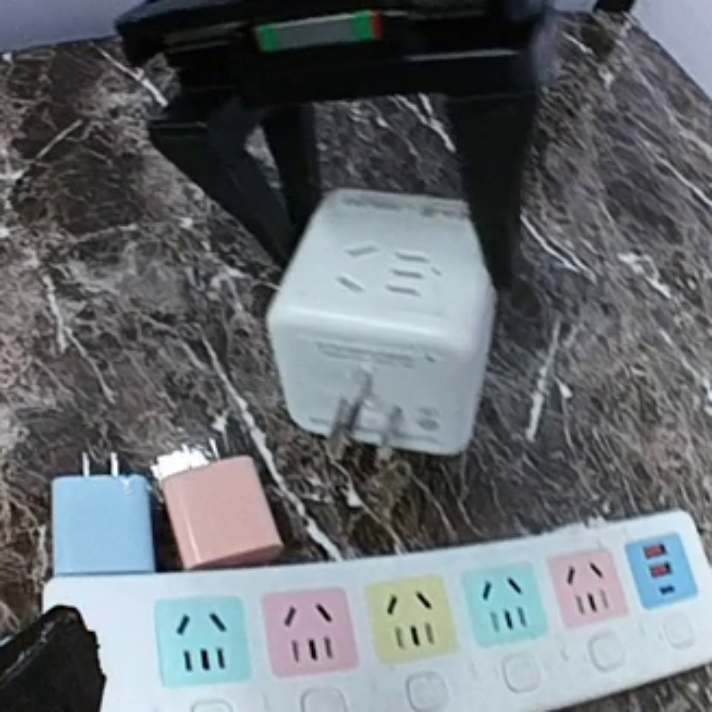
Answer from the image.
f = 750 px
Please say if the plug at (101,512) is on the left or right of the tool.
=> left
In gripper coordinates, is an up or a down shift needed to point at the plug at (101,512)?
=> down
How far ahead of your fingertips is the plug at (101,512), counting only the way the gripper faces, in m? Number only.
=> 0.144
